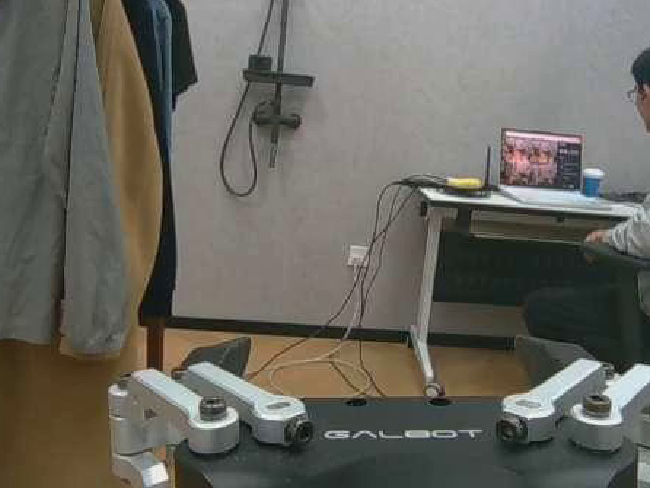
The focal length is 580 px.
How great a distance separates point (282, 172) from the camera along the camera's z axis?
241.3 centimetres

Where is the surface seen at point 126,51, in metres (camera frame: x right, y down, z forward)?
(-0.319, -0.310, 0.926)

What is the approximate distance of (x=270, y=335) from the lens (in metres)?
2.55

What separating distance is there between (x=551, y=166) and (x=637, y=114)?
19.57 inches

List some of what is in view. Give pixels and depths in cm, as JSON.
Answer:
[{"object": "garment", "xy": [179, 34], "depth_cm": 116.9}]

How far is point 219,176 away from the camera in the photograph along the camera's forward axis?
2413 millimetres

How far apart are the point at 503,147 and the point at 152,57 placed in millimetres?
1531

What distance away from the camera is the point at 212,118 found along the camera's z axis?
2.36 metres

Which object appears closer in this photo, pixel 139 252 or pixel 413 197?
pixel 139 252

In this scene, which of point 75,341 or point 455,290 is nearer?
point 75,341

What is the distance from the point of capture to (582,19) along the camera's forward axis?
7.459 ft

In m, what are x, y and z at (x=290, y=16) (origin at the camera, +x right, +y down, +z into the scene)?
(-0.136, -0.910, 2.268)

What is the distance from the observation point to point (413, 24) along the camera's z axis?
227.7cm

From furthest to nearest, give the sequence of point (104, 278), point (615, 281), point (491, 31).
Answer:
point (491, 31)
point (615, 281)
point (104, 278)

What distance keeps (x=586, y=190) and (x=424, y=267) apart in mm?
730

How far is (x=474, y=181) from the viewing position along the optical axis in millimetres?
2114

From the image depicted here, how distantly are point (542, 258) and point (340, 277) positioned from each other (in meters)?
0.85

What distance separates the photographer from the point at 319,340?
8.336 feet
